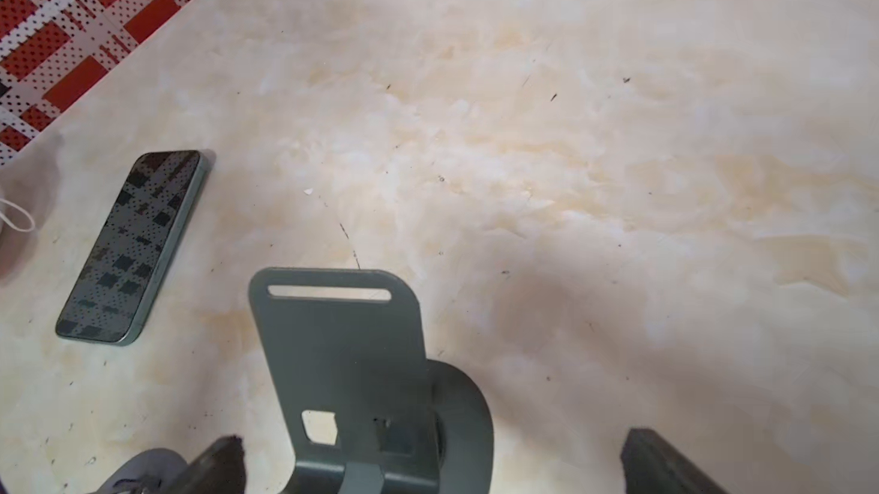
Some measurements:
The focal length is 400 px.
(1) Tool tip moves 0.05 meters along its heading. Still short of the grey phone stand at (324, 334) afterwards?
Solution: No.
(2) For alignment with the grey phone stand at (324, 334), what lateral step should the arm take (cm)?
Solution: left 3
